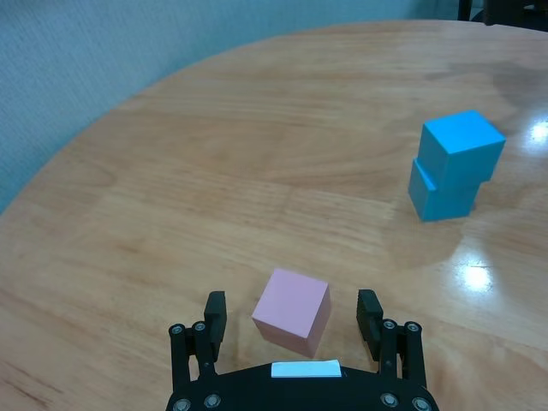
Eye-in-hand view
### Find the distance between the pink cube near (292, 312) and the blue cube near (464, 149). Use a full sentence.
The distance of the pink cube near (292, 312) from the blue cube near (464, 149) is about 12 centimeters.

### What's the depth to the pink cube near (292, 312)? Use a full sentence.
In camera coordinates, the pink cube near (292, 312) has a depth of 16 centimeters.

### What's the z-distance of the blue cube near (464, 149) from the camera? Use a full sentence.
From the lens, the blue cube near (464, 149) is about 17 centimeters away.

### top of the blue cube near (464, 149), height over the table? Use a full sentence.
Measured up from the table, the highest point of the blue cube near (464, 149) is at 6 centimeters.

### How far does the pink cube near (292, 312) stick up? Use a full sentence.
The pink cube near (292, 312) stands 3 centimeters high.

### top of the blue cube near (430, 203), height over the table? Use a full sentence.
Measured up from the table, the highest point of the blue cube near (430, 203) is at 3 centimeters.

